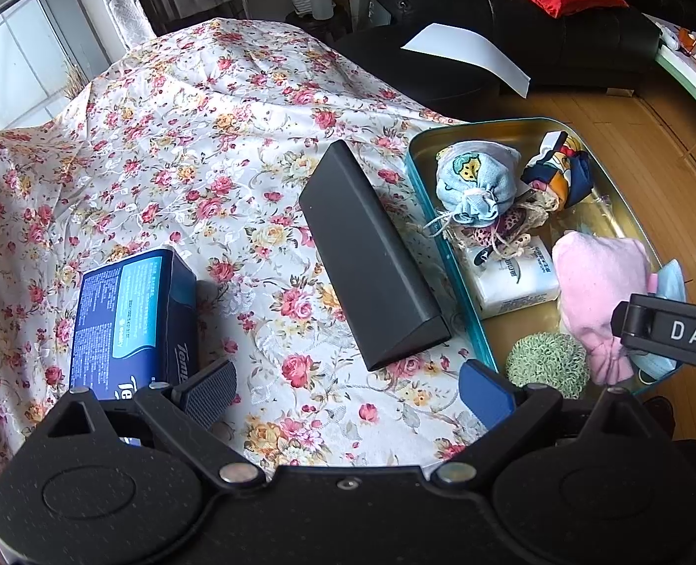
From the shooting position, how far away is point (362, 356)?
0.241 meters

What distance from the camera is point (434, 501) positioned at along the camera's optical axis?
0.055m

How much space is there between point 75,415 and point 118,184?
0.390 m

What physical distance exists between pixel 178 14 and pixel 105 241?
631mm

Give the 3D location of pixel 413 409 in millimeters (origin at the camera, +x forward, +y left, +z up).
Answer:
(227, -42, -83)

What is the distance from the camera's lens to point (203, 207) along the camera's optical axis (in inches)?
13.09

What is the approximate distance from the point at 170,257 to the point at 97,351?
0.285ft

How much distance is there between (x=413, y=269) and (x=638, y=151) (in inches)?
43.24

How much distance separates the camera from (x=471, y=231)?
258mm

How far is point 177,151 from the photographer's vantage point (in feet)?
1.235

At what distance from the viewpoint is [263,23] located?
21.06 inches

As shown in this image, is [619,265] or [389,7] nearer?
[619,265]

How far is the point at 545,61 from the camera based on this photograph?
788 mm

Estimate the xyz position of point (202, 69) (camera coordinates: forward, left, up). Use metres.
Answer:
(0.441, 0.212, 0.309)

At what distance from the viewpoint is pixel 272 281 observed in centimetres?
28.4

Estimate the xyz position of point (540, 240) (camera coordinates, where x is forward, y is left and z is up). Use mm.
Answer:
(266, -154, 33)

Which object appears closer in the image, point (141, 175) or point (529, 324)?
point (529, 324)

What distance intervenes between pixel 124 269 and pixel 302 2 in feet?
3.068

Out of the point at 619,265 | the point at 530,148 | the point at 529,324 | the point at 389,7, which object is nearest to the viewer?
the point at 619,265

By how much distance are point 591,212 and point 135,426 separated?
1.248ft

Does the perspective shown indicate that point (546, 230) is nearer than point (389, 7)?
Yes

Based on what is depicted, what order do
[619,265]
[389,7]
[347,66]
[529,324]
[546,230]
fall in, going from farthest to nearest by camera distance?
1. [389,7]
2. [347,66]
3. [546,230]
4. [529,324]
5. [619,265]

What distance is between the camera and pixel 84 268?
321mm
